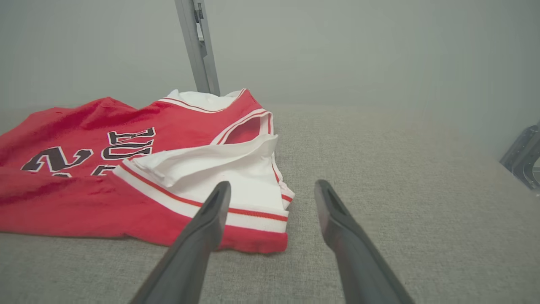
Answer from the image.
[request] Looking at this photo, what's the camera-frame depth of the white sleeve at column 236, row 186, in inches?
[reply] ~7 inches
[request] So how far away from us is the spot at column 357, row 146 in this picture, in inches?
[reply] ~10 inches
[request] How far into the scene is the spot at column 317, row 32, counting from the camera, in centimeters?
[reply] ~52 centimeters
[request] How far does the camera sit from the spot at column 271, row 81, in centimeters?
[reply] ~62 centimeters
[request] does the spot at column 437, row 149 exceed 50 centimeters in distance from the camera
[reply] Nope
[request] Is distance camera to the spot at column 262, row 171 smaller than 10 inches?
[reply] Yep
